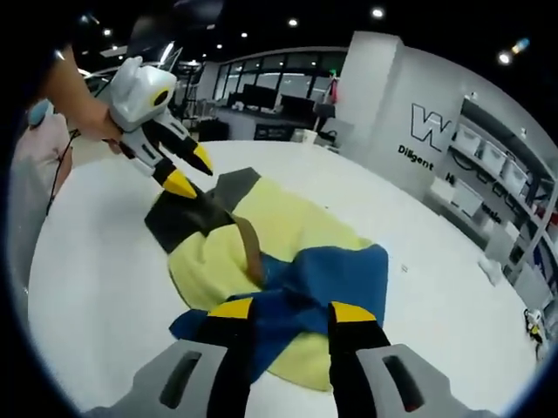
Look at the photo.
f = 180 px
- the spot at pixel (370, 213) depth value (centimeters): 41.9
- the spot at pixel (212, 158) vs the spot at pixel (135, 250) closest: spot at pixel (135, 250)
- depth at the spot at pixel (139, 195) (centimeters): 25.6
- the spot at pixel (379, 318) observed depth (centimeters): 15.5
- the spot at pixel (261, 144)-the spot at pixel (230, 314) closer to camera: spot at pixel (230, 314)
